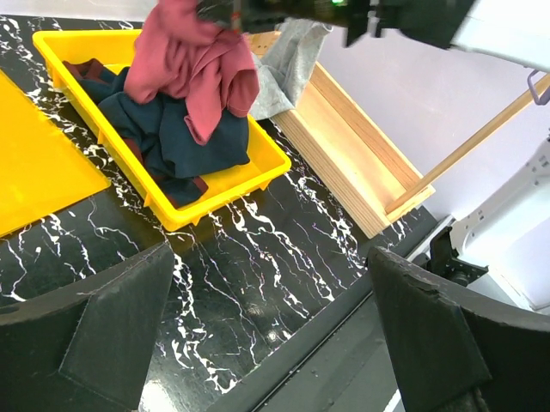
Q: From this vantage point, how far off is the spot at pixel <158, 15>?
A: ~38.6 centimetres
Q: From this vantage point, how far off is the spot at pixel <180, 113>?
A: ~45.3 centimetres
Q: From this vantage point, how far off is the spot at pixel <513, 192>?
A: ~41.8 centimetres
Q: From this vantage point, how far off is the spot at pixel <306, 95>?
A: ~84.6 centimetres
